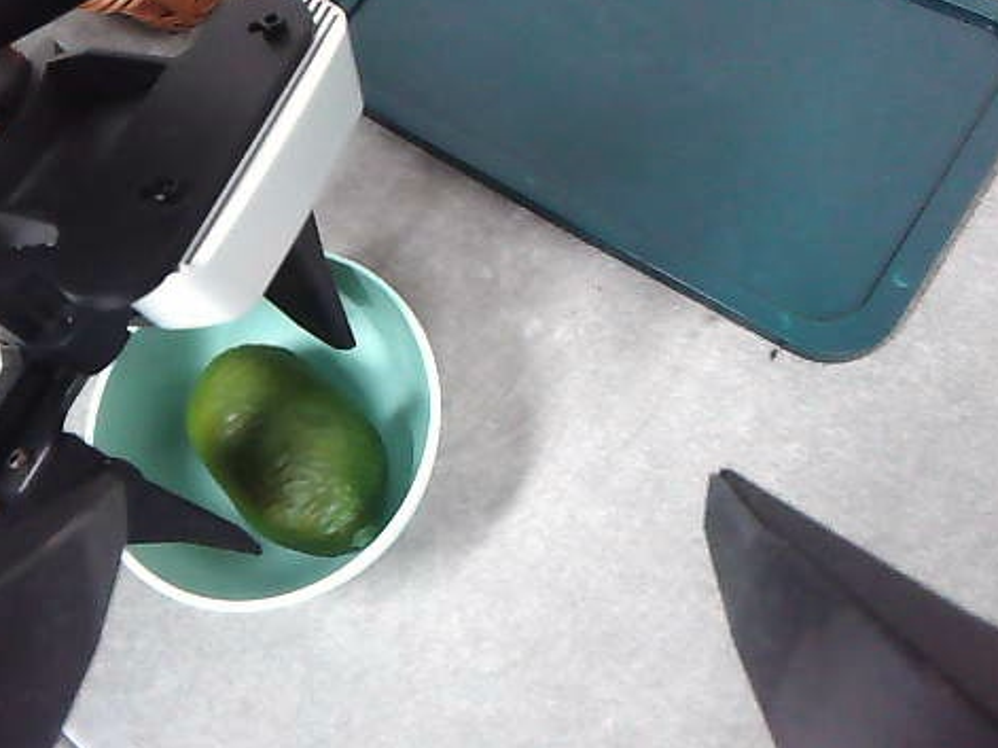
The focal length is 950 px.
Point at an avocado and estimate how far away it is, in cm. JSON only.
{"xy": [291, 448], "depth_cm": 31.0}
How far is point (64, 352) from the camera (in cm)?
22.3
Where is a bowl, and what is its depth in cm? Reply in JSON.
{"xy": [416, 376], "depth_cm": 33.0}
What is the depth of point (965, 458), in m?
0.32
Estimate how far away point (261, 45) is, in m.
0.19
